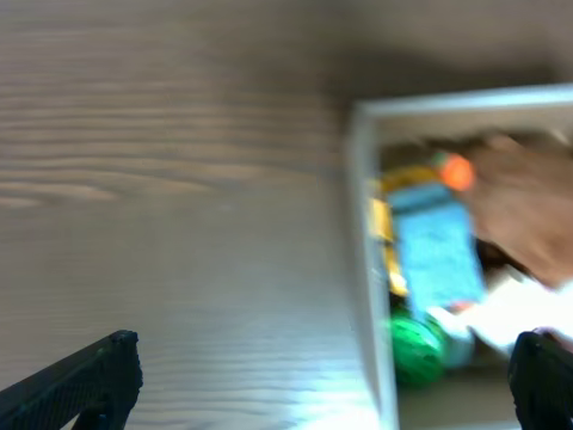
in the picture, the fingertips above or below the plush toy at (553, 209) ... below
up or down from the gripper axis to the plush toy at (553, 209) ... down
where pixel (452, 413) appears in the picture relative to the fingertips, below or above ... below
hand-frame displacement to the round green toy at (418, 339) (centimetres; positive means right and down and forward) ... (7.1, 12.7, 13.7)
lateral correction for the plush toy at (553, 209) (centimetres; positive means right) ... 13.9
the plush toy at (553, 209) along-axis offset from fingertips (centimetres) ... 13.6
